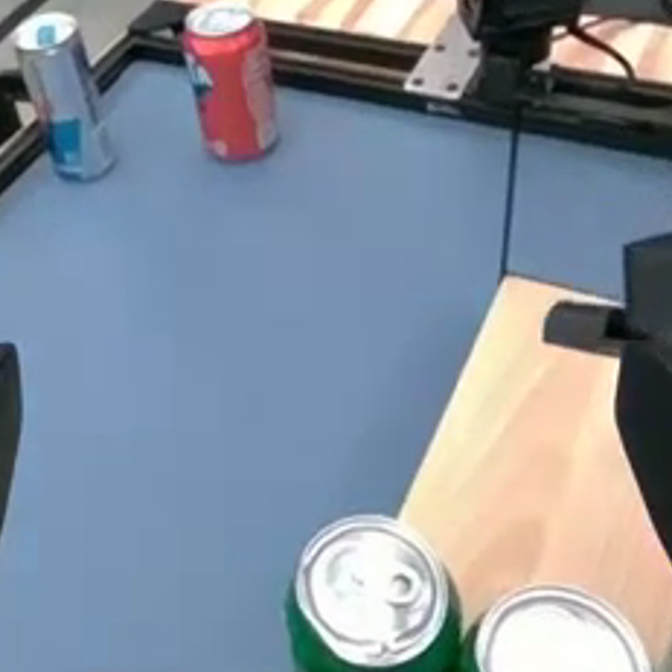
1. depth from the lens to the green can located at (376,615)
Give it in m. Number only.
0.32
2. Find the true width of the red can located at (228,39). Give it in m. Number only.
0.06
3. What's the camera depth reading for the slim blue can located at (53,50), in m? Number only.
0.74
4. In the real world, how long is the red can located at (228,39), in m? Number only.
0.13
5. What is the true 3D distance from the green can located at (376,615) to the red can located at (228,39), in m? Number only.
0.51
